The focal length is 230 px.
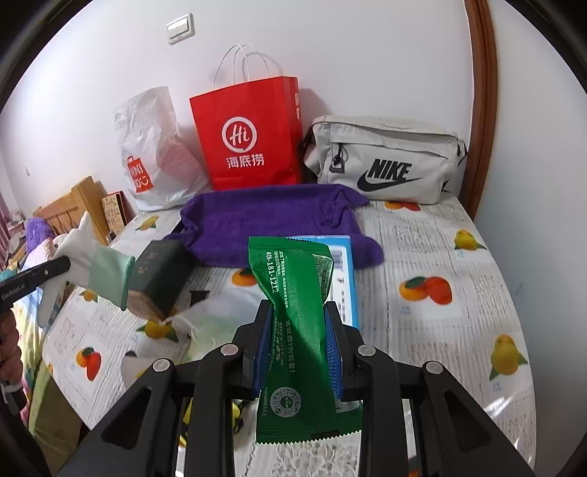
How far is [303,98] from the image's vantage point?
1.562ft

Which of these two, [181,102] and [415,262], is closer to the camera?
[415,262]

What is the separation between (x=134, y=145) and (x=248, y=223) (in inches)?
14.08

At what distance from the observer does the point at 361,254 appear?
33.0cm

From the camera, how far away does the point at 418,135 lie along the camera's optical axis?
0.385 metres

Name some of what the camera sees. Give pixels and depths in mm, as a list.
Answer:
- dark green rectangular box (161,275): 279 mm
- fuzzy purple towel (272,217): 450 mm

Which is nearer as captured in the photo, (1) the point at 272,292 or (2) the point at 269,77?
(1) the point at 272,292

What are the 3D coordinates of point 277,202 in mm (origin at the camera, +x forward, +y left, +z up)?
(488, 46, 103)

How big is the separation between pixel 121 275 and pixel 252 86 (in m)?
0.415

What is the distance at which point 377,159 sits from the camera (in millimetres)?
413

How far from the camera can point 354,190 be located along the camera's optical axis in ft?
1.462

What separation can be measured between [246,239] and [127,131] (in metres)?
0.418

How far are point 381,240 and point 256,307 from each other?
237 mm

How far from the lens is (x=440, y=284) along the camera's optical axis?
285 mm

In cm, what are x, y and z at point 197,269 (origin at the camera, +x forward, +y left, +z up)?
(36.1, 17.3, -3.3)

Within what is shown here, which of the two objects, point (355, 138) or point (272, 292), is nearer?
point (272, 292)

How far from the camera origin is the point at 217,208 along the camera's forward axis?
0.492 meters

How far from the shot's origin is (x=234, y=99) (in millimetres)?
389
